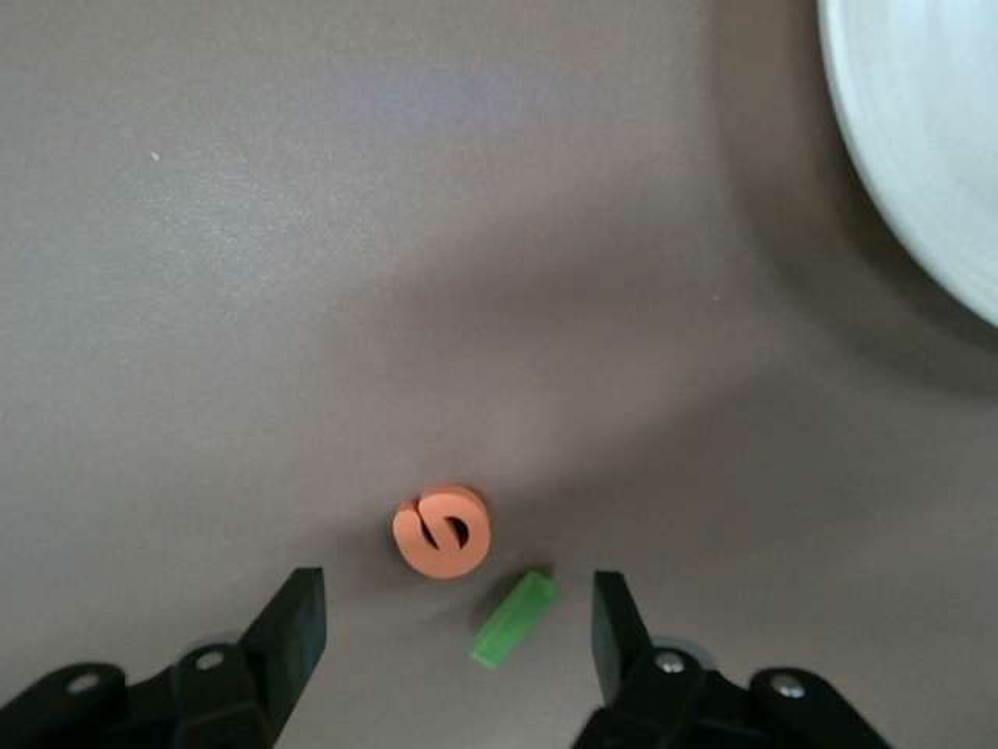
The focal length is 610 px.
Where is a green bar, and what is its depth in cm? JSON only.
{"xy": [518, 615], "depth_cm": 17.4}
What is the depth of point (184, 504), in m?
0.17
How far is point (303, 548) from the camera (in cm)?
17.5
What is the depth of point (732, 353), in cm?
16.5
